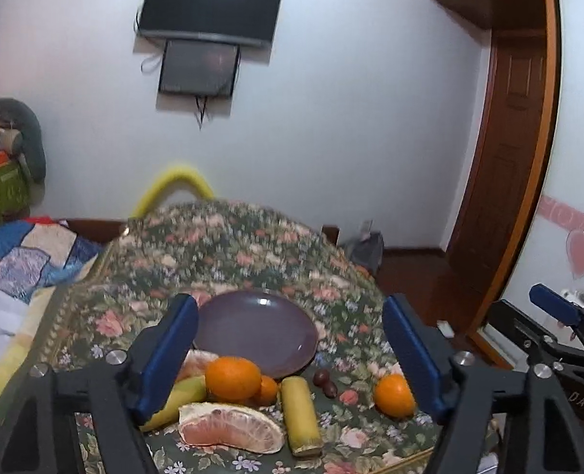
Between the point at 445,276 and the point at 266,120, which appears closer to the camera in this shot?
the point at 266,120

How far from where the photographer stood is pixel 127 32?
110.5 centimetres

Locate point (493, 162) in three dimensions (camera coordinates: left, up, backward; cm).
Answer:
(-151.4, 53.8, -180.2)

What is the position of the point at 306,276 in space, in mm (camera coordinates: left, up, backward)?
(-32, -89, -661)

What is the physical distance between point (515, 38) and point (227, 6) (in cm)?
205.9

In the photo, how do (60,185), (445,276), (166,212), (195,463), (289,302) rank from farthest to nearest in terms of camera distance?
(445,276) → (60,185) → (166,212) → (289,302) → (195,463)

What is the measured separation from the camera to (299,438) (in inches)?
10.21

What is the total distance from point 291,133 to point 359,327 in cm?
134.9

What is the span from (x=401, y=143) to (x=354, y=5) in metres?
0.98

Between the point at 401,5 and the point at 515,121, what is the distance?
1142mm

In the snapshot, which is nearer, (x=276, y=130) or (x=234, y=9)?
(x=234, y=9)

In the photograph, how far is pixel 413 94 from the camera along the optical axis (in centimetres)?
171.9

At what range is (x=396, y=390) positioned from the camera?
33.6 centimetres

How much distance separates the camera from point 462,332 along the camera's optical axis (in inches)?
56.87

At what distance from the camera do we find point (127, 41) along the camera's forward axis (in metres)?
1.13

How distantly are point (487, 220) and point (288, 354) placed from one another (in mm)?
2100

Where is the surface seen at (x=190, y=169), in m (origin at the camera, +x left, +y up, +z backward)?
(0.564, 0.368, -1.541)

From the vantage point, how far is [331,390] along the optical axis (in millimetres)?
350

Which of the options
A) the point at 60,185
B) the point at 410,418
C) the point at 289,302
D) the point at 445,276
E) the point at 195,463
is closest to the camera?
the point at 195,463

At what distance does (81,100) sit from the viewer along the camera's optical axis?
1179mm

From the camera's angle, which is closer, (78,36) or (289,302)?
(289,302)

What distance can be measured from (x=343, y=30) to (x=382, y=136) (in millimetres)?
731

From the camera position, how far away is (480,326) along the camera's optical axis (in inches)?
50.75
